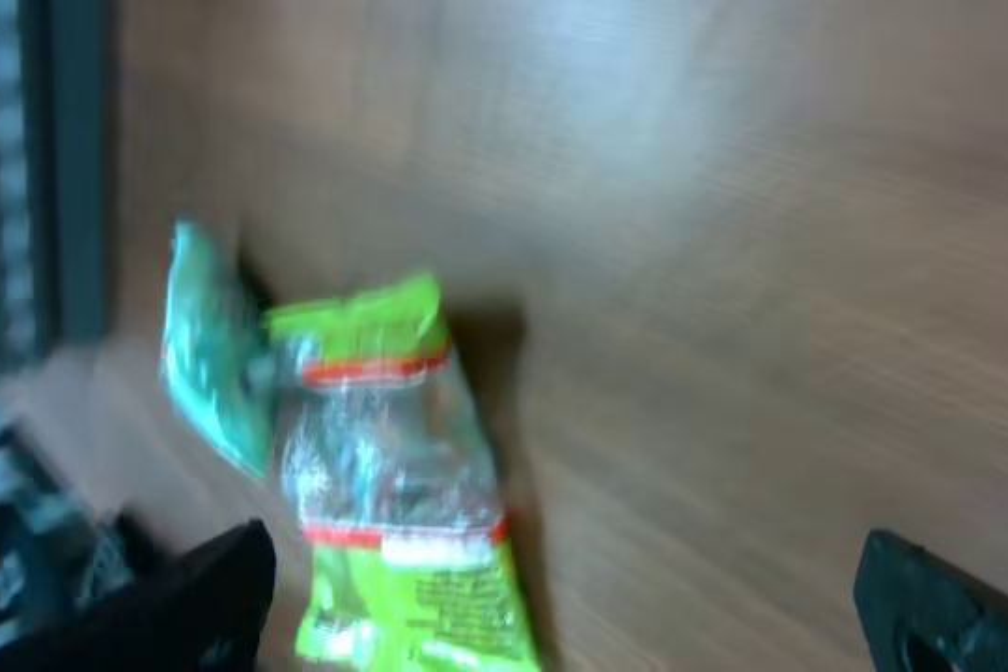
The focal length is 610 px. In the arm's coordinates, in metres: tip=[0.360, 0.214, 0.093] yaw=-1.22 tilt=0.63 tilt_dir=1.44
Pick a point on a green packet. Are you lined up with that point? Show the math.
Green packet: at (394, 504)
Spot straight below the gripper: (755, 408)
Gap right in the picture ≈ -0.133 m
Gap up in the picture ≈ -0.056 m
Picture right, in the arm's axes = (cos(yaw), sin(yaw)) = (cos(-1.22), sin(-1.22)) = (0.344, -0.939)
Picture up, in the arm's axes = (-sin(yaw), cos(yaw)) = (0.939, 0.344)
Move = gap right × picture right + gap up × picture up = -0.133 × (0.344, -0.939) + (-0.056) × (0.939, 0.344) = (-0.098, 0.106) m
Target = tip + move = (0.360, 0.214) + (-0.098, 0.106) = (0.262, 0.320) m
Length of the move = √((-0.098)² + 0.106²) = 0.144 m
Lined up (within 0.02 m)? 0.144 ≥ 0.02, so no
